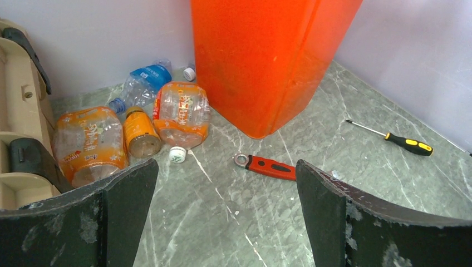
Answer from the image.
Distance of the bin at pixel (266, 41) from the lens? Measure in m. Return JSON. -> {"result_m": 0.377}
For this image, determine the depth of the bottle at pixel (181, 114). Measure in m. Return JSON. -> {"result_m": 0.519}
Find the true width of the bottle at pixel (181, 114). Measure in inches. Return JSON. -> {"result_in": 4.4}
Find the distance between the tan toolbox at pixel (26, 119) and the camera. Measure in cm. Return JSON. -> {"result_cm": 28.6}
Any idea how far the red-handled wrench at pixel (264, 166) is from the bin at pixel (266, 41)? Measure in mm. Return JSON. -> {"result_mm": 238}
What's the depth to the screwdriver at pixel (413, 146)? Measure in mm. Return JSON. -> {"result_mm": 563}
